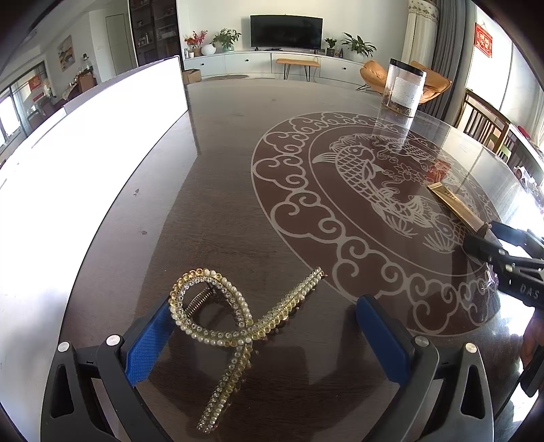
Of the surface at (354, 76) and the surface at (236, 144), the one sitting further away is the surface at (354, 76).
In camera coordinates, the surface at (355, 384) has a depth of 9.4 cm.
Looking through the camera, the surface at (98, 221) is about 15.6 cm away.
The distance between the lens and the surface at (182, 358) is 10.3 cm.
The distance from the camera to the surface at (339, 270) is 13.8 cm.
